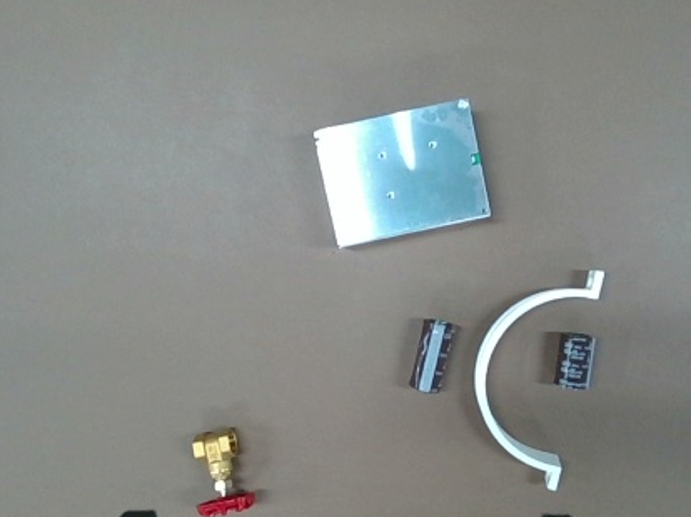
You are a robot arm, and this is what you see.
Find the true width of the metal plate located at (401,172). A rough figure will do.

Looks like 5 inches.

